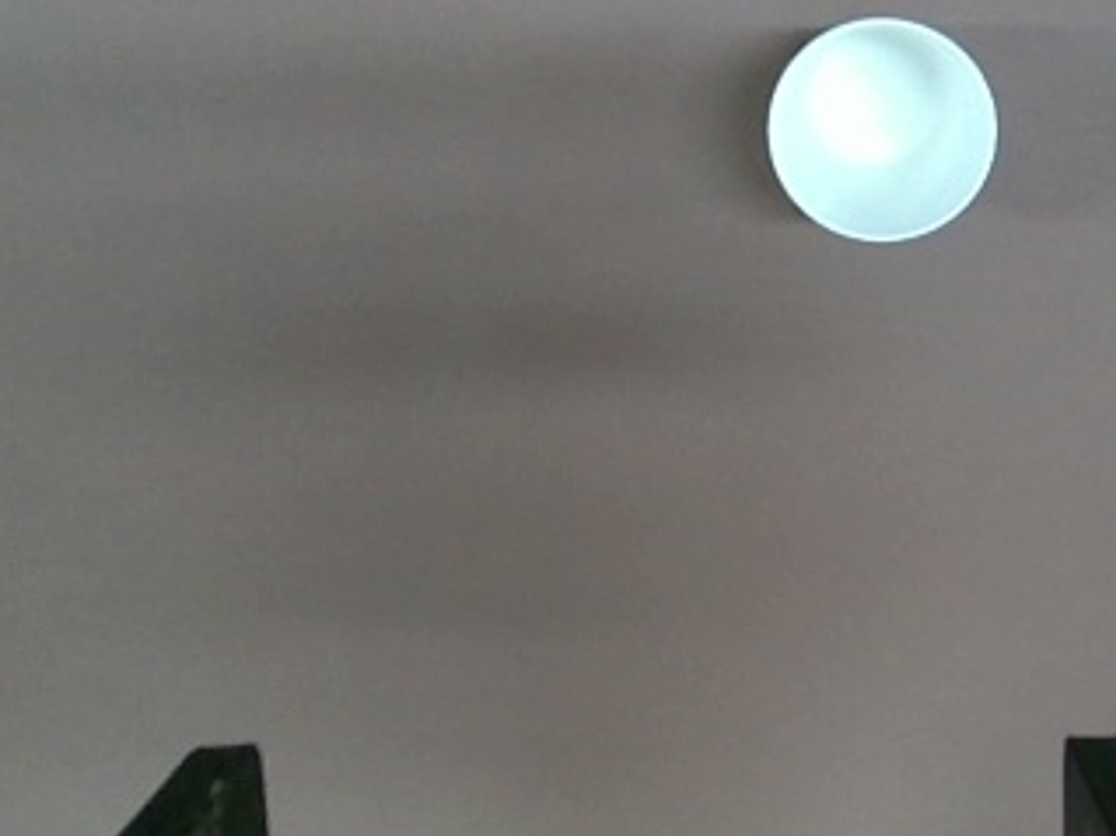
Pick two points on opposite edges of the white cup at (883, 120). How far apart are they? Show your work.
True size ≈ 7.9 cm
Edges: (883, 19), (883, 239)
Apparent size = 239 - 19 = 220 px
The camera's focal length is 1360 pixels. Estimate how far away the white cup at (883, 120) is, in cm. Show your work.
Depth = focal length × true size / apparent size = 1360 × 7.9 / 220 = 48.8 cm
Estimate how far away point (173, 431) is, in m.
0.59
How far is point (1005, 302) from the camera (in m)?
0.55
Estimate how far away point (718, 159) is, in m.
0.54
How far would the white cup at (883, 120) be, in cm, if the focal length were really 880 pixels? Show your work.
Depth = focal length × true size / apparent size = 880 × 7.9 / 220 = 31.6 cm
